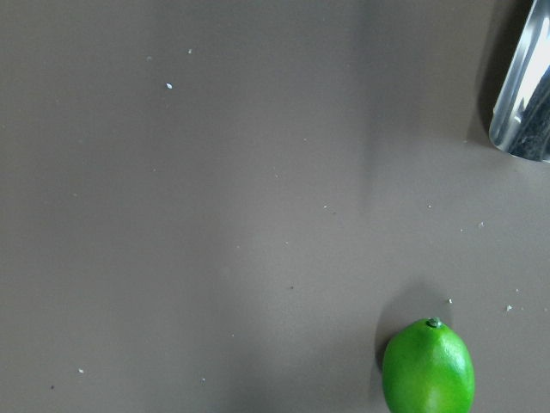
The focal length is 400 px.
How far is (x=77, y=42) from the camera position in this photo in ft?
0.76

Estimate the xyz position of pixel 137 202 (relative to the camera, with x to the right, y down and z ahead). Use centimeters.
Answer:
(-8.7, -0.2, 25.1)

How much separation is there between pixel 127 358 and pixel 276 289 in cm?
11.3

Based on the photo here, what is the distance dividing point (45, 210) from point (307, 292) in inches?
6.94

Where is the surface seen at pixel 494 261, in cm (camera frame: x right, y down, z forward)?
(14.5, 3.7, 26.3)

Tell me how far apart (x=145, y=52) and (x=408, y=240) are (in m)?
0.20

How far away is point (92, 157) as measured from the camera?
24.5 cm

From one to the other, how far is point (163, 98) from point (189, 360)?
0.17 meters

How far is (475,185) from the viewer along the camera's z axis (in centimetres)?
25.3

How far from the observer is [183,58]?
235 millimetres

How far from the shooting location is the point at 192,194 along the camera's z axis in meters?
0.25

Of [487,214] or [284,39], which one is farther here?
[487,214]

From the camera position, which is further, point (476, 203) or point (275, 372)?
point (275, 372)

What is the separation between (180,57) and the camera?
0.23m

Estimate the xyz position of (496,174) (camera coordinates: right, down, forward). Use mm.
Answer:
(140, -20, 252)

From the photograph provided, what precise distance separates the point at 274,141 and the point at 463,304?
0.17 metres

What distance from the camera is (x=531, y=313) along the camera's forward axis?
0.889 ft

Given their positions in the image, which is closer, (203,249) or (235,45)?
(235,45)

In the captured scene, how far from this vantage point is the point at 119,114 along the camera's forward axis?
241mm

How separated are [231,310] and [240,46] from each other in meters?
0.17

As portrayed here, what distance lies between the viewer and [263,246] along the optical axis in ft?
0.85
